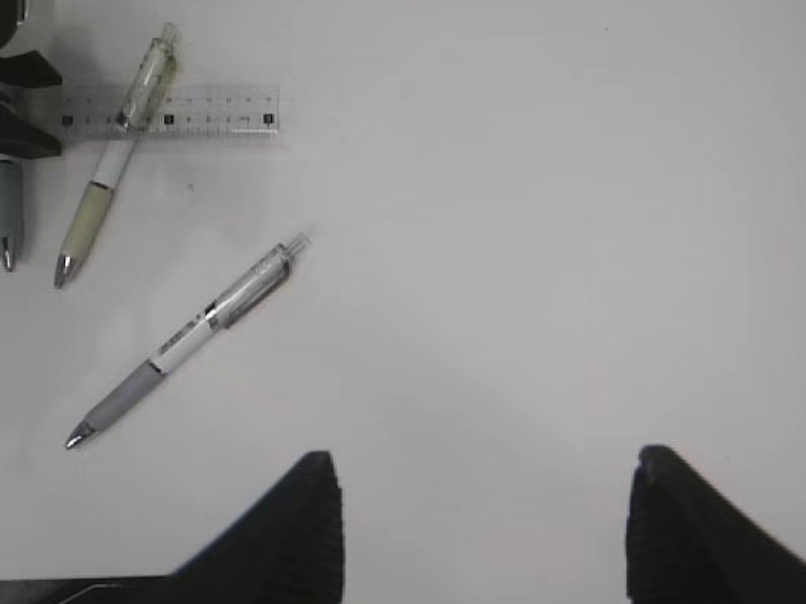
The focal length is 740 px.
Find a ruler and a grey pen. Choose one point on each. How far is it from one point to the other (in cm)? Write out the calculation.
Ruler: at (198, 108), depth ≈ 39.6 cm
Grey pen: at (181, 344), depth ≈ 36.6 cm
Gap across the image ≈ 12.3 cm
Depth gap = 39.6 - 36.6 = 3.0 cm
Total distance = √(gap across the image² + depth gap²) = √(12.3² + 3.0²) = 12.7 cm
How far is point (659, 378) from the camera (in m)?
0.388
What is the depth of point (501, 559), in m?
0.368
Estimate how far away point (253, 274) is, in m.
0.375
